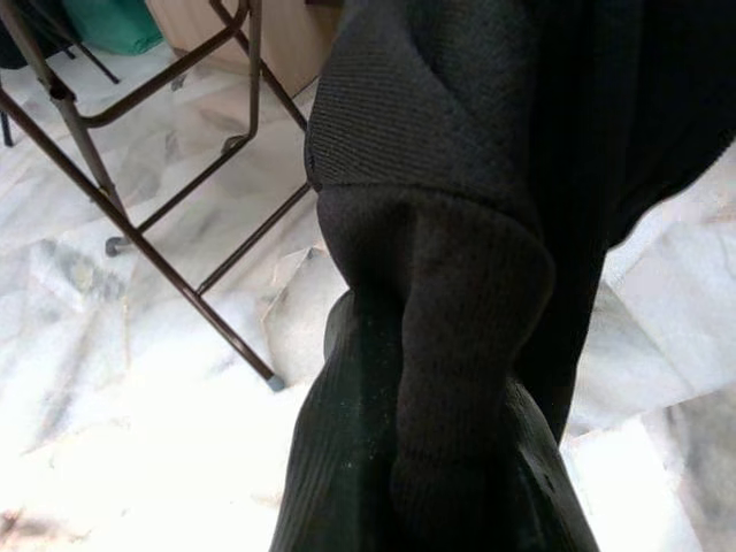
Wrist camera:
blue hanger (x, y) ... not in the image
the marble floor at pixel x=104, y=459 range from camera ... 85.8 centimetres
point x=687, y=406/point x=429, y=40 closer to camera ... point x=429, y=40
